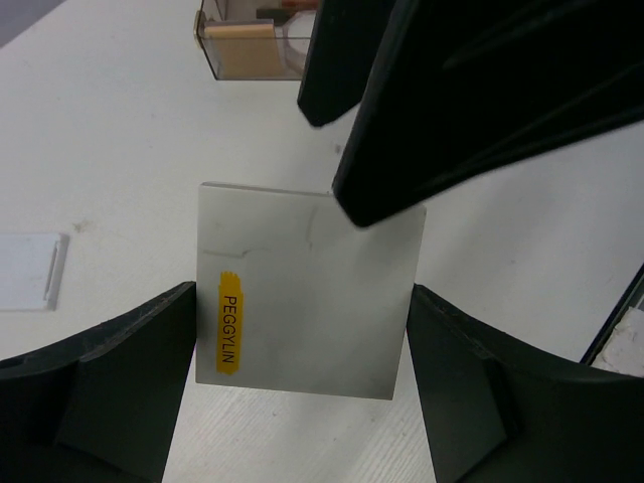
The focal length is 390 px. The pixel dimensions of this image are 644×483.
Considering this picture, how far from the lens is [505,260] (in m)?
0.368

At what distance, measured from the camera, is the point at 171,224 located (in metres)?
0.388

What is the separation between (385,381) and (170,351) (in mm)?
76

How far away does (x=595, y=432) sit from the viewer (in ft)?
0.172

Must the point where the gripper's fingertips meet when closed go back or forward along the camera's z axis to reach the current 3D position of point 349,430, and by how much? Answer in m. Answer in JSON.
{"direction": "forward", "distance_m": 0.177}

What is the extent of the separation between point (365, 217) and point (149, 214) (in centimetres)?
35.3

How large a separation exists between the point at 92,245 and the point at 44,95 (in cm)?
20.1

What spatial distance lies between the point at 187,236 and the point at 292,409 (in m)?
0.188

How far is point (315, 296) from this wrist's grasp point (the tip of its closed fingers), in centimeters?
1.6

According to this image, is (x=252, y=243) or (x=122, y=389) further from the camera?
(x=252, y=243)

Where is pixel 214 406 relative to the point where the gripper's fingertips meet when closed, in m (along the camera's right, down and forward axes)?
(-0.083, 0.118, 0.186)

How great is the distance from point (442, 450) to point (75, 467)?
88 mm

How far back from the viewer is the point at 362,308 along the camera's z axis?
5.32 inches

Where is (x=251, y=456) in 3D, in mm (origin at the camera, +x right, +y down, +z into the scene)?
(-55, 172, 323)

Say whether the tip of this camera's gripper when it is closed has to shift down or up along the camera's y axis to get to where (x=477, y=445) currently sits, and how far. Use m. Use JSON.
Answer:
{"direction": "down", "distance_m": 0.025}

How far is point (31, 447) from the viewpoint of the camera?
0.064m

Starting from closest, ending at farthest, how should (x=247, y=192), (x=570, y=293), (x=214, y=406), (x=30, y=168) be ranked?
(x=247, y=192) < (x=214, y=406) < (x=570, y=293) < (x=30, y=168)

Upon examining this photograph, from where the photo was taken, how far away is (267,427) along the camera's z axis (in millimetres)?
329

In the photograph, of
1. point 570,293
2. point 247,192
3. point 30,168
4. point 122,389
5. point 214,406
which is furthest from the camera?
point 30,168

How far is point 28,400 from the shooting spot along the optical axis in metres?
0.062

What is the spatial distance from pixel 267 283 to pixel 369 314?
1.45 inches

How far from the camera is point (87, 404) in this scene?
77 millimetres

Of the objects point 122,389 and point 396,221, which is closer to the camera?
point 122,389

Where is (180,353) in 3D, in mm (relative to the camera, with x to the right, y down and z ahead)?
(-45, 35, 128)

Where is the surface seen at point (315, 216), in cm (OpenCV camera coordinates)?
(-0.1, -1.0, 12.9)

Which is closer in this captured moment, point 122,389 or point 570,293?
point 122,389

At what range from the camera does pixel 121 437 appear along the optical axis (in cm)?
9.1
